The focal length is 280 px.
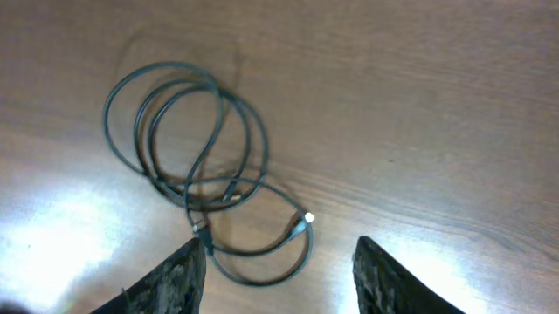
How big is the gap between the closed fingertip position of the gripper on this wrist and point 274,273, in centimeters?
32.5

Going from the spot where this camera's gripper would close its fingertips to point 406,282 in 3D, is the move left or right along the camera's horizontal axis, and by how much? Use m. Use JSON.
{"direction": "right", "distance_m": 0.031}

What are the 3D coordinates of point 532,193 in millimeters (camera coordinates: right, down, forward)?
(305, 45, 336)

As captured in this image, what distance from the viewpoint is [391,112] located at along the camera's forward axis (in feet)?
1.130

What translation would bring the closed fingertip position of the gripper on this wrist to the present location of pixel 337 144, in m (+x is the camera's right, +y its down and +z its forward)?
(0.077, -0.049, 0.263)

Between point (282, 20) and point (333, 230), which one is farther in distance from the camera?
point (333, 230)

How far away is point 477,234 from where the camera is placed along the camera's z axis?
1.148ft

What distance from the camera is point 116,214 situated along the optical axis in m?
0.414

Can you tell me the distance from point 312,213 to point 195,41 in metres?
0.270

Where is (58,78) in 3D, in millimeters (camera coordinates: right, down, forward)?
(-308, -110, 396)

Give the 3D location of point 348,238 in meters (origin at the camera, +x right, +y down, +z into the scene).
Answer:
(0.093, 0.109, 0.372)

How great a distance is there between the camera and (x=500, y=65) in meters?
0.322

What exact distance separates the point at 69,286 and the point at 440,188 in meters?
0.563

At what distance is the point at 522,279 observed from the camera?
350 millimetres

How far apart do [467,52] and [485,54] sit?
19 mm

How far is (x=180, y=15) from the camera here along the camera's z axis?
14.26 inches

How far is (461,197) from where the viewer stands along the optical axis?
1.137ft

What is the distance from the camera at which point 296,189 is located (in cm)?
37.2

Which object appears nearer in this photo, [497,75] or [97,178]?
[497,75]

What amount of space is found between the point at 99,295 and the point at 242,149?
0.330 meters

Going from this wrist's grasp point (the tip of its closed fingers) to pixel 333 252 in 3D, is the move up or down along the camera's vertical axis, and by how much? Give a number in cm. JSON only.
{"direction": "down", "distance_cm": 9.4}

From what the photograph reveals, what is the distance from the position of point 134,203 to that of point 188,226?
8.7cm

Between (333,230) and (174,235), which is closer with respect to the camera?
(333,230)

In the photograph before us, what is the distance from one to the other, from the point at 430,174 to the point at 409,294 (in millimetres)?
328

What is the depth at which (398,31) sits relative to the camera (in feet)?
1.088
